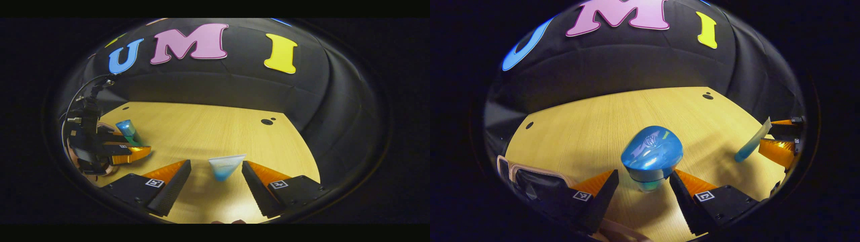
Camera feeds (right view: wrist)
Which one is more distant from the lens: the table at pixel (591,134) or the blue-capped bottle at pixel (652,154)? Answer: the table
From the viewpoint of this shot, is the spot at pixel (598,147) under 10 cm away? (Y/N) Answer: N
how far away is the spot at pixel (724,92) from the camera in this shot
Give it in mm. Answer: 637 mm
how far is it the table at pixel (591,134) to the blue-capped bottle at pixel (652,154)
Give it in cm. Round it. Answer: 24 cm
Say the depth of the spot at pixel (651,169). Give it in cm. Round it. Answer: 7 cm
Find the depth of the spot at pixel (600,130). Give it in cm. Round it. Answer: 27 cm
